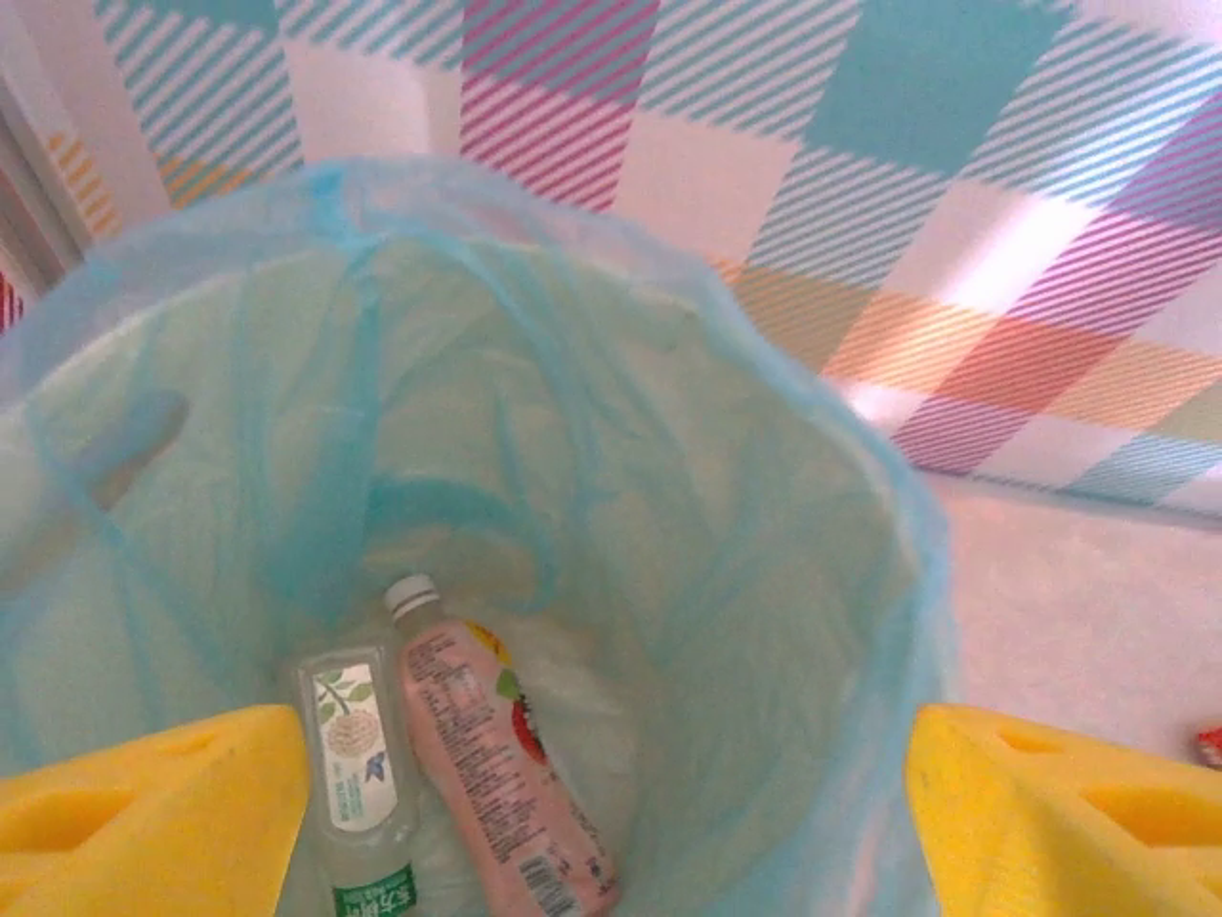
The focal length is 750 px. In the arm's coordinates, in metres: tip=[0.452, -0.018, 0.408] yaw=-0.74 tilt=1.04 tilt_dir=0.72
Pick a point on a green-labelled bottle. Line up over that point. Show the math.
Green-labelled bottle: at (354, 765)
Spot straight below the gripper: (469, 896)
Error right in the picture ≈ -0.064 m
Error up in the picture ≈ 0.055 m
Picture right, in the arm's axes = (cos(yaw), sin(yaw)) = (cos(-0.74), sin(-0.74)) = (0.738, -0.674)
Picture up, in the arm's axes = (-sin(yaw), cos(yaw)) = (0.674, 0.738)
Move = error right * picture right + error up * picture up = -0.064 * (0.738, -0.674) + 0.055 * (0.674, 0.738) = (-0.010, 0.084) m
Goal = tip + move = (0.452, -0.018) + (-0.010, 0.084) = (0.442, 0.066) m
Length of the move = sqrt((-0.010)^2 + 0.084^2) = 0.085 m
Lined up before the move (within 0.02 m)? 0.085 >= 0.02, so no
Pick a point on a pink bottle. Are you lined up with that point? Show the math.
Pink bottle: at (506, 784)
Spot straight below the gripper: (469, 896)
Error right in the picture ≈ 0.013 m
Error up in the picture ≈ 0.048 m
Picture right, in the arm's axes = (cos(yaw), sin(yaw)) = (cos(-0.74), sin(-0.74)) = (0.738, -0.674)
Picture up, in the arm's axes = (-sin(yaw), cos(yaw)) = (0.674, 0.738)
Move = error right * picture right + error up * picture up = 0.013 * (0.738, -0.674) + 0.048 * (0.674, 0.738) = (0.042, 0.027) m
Goal = tip + move = (0.452, -0.018) + (0.042, 0.027) = (0.494, 0.009) m
Length of the move = sqrt(0.042^2 + 0.027^2) = 0.050 m
Lined up (within 0.02 m)? 0.050 >= 0.02, so no
